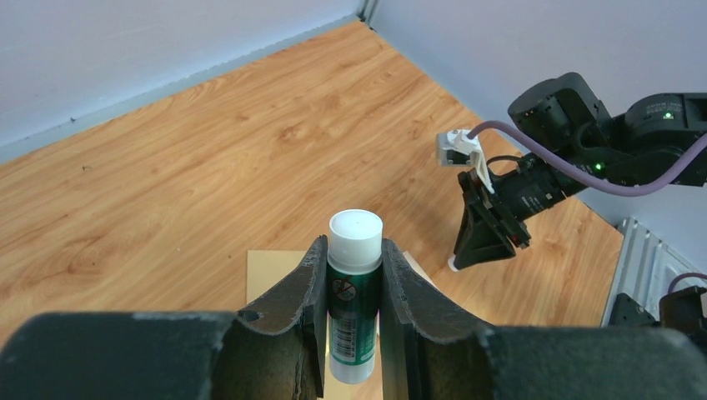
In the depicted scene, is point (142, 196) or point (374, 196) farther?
point (374, 196)

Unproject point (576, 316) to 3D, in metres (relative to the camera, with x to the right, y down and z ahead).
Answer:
(0.335, 0.174, 0.552)

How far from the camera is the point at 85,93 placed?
44.8cm

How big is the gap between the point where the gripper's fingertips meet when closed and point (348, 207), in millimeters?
369

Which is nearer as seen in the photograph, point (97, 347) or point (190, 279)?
point (97, 347)

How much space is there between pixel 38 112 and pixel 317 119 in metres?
0.353

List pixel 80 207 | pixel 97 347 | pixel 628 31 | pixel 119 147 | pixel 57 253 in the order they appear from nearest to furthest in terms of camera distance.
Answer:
1. pixel 97 347
2. pixel 57 253
3. pixel 80 207
4. pixel 119 147
5. pixel 628 31

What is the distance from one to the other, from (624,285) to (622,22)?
443 mm

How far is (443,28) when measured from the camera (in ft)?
2.506

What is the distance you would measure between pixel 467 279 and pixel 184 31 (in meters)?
0.532

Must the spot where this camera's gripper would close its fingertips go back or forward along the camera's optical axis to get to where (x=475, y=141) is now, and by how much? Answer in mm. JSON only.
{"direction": "forward", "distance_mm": 239}

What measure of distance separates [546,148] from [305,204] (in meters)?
0.302

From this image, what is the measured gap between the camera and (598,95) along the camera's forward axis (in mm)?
658

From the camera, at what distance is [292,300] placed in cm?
8.4

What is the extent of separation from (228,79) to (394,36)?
0.443 metres

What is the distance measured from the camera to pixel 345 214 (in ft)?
0.396

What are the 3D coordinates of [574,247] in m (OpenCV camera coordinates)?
(0.379, 0.078, 0.631)

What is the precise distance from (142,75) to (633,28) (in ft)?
2.482

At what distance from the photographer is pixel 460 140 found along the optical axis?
37.8 centimetres

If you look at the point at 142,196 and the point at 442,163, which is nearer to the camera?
the point at 442,163

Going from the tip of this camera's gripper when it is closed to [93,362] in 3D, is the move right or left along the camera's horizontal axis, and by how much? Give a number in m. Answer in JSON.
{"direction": "left", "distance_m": 0.022}

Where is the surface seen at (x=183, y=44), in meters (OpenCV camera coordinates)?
(-0.252, -0.228, 0.511)

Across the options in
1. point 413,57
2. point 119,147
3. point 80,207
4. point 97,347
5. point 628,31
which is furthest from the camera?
point 413,57

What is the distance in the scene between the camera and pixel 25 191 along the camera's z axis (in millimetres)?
390

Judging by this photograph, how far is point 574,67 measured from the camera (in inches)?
25.88

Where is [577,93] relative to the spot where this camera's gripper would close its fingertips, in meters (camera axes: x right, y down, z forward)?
(0.202, -0.119, 0.181)

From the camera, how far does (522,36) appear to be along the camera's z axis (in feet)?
2.238
